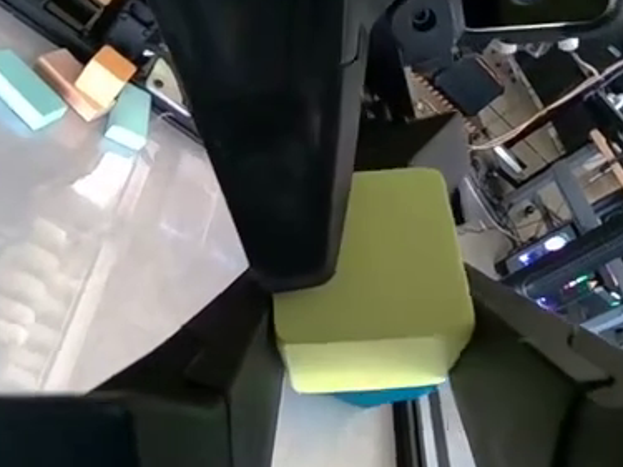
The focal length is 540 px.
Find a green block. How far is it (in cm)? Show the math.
Pixel: (4, 72)
Edge pixels: (4, 102), (34, 71)
Apparent size = sqrt((34 - 4)^2 + (102 - 71)^2) = 43 px
Actual size ≈ 3.2 cm
Depth = focal length * actual size / apparent size = 540 * 3.2 / 43 = 40.2 cm
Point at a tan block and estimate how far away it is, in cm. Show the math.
Pixel: (58, 67)
Edge pixels: (47, 55), (103, 114)
Apparent size = sqrt((103 - 47)^2 + (114 - 55)^2) = 81 px
Actual size ≈ 6.4 cm
Depth = focal length * actual size / apparent size = 540 * 6.4 / 81 = 42.7 cm
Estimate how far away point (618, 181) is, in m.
3.18
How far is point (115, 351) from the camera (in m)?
0.34
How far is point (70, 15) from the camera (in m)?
0.47
